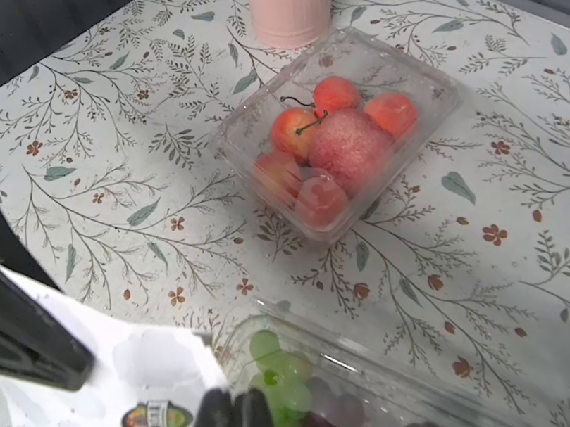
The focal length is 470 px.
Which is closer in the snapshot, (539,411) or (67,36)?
(539,411)

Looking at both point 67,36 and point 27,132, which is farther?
point 67,36

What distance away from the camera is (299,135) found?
0.394m

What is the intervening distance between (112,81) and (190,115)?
117mm

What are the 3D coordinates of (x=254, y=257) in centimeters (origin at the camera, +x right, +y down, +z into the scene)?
(-2.7, 3.1, 39.4)

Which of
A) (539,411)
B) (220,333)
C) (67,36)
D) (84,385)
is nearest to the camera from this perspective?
(84,385)

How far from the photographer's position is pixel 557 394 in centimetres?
33.0

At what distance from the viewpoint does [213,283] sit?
1.263 ft

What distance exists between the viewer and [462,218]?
0.396 meters

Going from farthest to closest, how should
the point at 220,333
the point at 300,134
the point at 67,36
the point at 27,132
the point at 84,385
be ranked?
the point at 67,36
the point at 27,132
the point at 300,134
the point at 220,333
the point at 84,385

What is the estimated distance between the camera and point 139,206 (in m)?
0.429

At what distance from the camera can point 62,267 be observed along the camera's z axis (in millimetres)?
402

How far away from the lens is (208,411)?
0.090m

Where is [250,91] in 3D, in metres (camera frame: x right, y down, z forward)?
(-0.038, -0.123, 0.491)

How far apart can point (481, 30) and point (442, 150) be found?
0.161 m

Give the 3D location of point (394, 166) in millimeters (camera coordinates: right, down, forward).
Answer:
(79, -35, 357)

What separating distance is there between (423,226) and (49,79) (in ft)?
1.461

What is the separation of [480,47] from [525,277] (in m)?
0.236

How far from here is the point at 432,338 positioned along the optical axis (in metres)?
0.352

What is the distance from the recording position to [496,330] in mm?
352

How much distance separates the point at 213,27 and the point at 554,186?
0.387 m

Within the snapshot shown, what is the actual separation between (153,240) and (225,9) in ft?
1.014

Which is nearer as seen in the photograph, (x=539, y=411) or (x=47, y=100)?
(x=539, y=411)
